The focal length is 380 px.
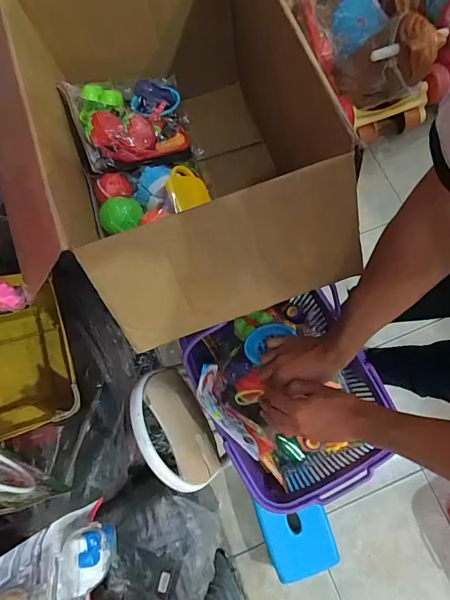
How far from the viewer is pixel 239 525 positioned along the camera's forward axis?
1.215m

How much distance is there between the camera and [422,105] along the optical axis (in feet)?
4.147

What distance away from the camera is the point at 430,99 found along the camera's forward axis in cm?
125.1

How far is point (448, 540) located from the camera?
1.179 metres

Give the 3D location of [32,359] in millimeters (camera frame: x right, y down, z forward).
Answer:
(-444, 137, 892)

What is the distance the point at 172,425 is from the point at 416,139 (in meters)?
1.404

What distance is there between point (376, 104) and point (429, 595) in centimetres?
150.0

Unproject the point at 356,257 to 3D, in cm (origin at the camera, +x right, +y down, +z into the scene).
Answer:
(17.7, -5.7, 51.0)

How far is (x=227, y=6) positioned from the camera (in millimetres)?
750

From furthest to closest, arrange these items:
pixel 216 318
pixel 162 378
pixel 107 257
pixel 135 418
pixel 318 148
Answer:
pixel 318 148 > pixel 162 378 > pixel 135 418 > pixel 216 318 > pixel 107 257

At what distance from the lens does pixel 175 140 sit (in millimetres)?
636

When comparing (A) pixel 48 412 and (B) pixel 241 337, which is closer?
(B) pixel 241 337

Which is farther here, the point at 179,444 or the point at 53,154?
the point at 179,444

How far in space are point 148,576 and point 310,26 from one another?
157.3 centimetres

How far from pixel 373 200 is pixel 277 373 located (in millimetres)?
1097

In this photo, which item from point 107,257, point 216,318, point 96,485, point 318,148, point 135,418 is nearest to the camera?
point 107,257

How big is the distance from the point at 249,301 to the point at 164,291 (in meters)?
0.116

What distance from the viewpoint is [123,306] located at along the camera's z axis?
49.1cm

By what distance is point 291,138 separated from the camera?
1.113 metres

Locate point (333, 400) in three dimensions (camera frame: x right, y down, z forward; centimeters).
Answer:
(14.1, 12.9, 49.8)

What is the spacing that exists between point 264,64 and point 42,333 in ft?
2.665

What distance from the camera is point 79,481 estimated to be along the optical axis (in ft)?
2.500

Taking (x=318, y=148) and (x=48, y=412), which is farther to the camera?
(x=318, y=148)
